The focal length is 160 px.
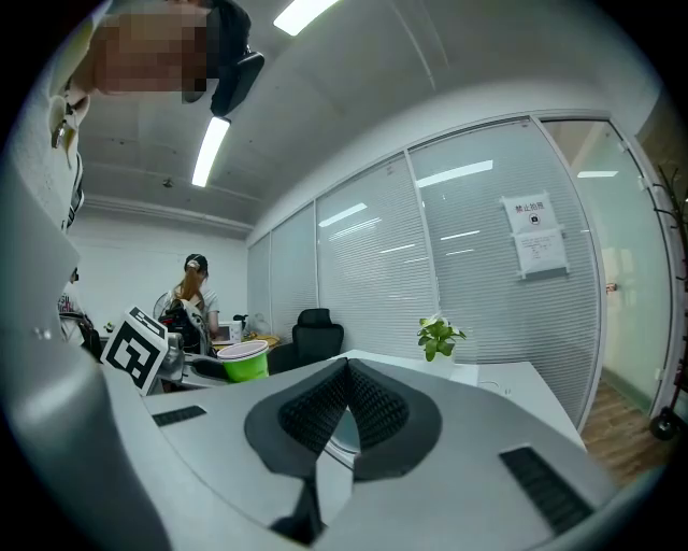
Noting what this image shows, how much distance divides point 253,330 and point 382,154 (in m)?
3.788

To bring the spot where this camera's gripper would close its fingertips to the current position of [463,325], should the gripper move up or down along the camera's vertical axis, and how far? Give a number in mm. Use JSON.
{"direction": "down", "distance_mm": 334}

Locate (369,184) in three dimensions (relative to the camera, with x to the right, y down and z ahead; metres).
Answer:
(0.242, -0.927, 1.607)

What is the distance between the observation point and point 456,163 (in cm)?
107.6

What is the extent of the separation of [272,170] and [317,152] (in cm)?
131.2

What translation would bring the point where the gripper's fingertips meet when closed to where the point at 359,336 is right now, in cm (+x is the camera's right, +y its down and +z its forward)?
(13.4, 57.9, 141.3)

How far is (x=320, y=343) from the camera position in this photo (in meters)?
1.565

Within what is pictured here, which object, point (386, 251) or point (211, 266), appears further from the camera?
point (211, 266)

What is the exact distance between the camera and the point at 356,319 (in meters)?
1.561

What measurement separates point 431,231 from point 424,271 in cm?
32.5

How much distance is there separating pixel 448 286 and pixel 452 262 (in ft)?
0.608

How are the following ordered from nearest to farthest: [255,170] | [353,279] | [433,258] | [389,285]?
[433,258], [389,285], [353,279], [255,170]

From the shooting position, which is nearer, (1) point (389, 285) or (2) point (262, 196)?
(1) point (389, 285)

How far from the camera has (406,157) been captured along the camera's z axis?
1356mm

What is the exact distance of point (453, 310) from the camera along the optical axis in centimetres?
104.5

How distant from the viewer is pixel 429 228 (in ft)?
3.955

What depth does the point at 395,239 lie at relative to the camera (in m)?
1.389

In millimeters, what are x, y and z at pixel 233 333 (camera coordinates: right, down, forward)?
(-1575, 861, 1928)

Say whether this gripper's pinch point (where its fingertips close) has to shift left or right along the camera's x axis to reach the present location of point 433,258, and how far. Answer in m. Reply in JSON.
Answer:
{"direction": "right", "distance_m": 0.682}

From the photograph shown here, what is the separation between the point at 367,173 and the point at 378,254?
94.1 cm

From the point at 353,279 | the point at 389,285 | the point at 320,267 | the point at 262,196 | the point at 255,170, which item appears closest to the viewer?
the point at 389,285

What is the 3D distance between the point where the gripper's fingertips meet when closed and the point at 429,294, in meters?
1.252

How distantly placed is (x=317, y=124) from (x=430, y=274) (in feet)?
9.302

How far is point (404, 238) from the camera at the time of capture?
1.336 m

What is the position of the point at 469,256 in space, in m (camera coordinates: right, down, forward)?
(0.886, -0.107, 1.011)

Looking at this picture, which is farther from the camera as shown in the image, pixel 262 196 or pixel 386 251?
pixel 262 196

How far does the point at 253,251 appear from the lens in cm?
327.4
